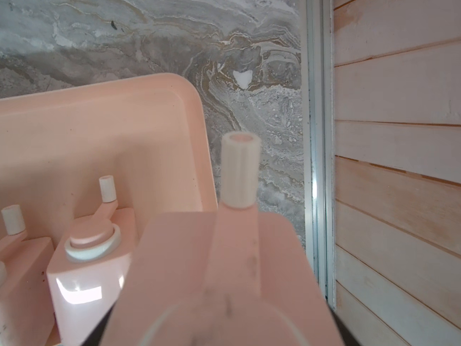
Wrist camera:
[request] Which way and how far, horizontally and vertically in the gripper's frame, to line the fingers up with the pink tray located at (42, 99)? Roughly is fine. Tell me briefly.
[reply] Move the gripper 135mm left and 41mm up.
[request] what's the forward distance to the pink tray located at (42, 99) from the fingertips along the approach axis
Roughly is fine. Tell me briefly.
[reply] About 111mm.
